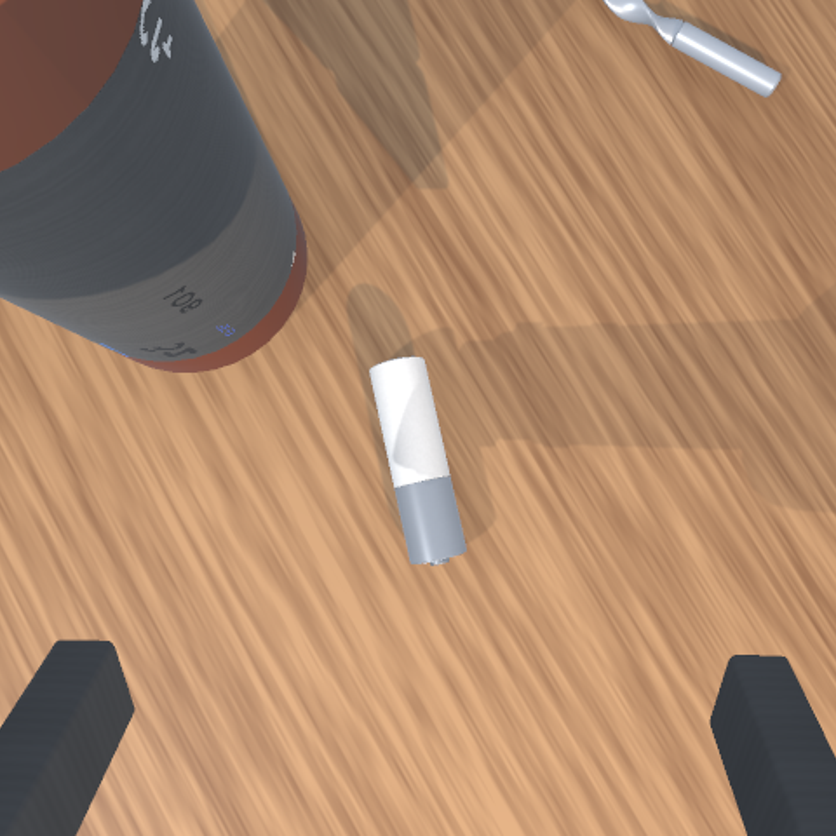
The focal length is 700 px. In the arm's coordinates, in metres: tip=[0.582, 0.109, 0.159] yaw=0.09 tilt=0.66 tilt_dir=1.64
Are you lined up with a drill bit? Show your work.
Drill bit: pixel (701, 46)
Going straight down, the gripper lands at: (430, 611)
Gap right in the image ≈ 0.070 m
Gap up in the image ≈ 0.154 m
Image right, in the arm's axes = (cos(yaw), sin(yaw)) = (cos(0.09), sin(0.09)) = (0.996, 0.090)
Image up, in the arm's axes = (-sin(yaw), cos(yaw)) = (-0.090, 0.996)
Move = gap right × image right + gap up × image up = 0.070 × (0.996, 0.090) + 0.154 × (-0.090, 0.996) = (0.056, 0.160) m
New position = tip + move = (0.582, 0.109) + (0.056, 0.160) = (0.638, 0.269) m
Distance to move = √(0.056² + 0.160²) = 0.170 m
Lined up (within 0.02 m)? 0.170 ≥ 0.02, so no
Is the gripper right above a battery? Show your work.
Battery: pixel (417, 460)
Going straight down, the gripper lands at: (430, 611)
Gap right in the image ≈ -0.004 m
Gap up in the image ≈ 0.037 m
Image right, in the arm's axes = (cos(yaw), sin(yaw)) = (cos(0.09), sin(0.09)) = (0.996, 0.090)
Image up, in the arm's axes = (-sin(yaw), cos(yaw)) = (-0.090, 0.996)
Move = gap right × image right + gap up × image up = -0.004 × (0.996, 0.090) + 0.037 × (-0.090, 0.996) = (-0.007, 0.036) m
New position = tip + move = (0.582, 0.109) + (-0.007, 0.036) = (0.575, 0.145) m
Distance to move = √((-0.007)² + 0.036²) = 0.037 m
Lined up (within 0.02 m)? 0.037 ≥ 0.02, so no
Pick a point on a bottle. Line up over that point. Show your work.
Bottle: pixel (98, 175)
Going straight down, the gripper lands at: (430, 611)
Gap right in the image ≈ -0.045 m
Gap up in the image ≈ 0.069 m
Image right, in the arm's axes = (cos(yaw), sin(yaw)) = (cos(0.09), sin(0.09)) = (0.996, 0.090)
Image up, in the arm's axes = (-sin(yaw), cos(yaw)) = (-0.090, 0.996)
Move = gap right × image right + gap up × image up = -0.045 × (0.996, 0.090) + 0.069 × (-0.090, 0.996) = (-0.051, 0.065) m
New position = tip + move = (0.582, 0.109) + (-0.051, 0.065) = (0.531, 0.174) m
Distance to move = √((-0.051)² + 0.065²) = 0.083 m
Lined up before moving (within 0.02 m)? 0.083 ≥ 0.02, so no
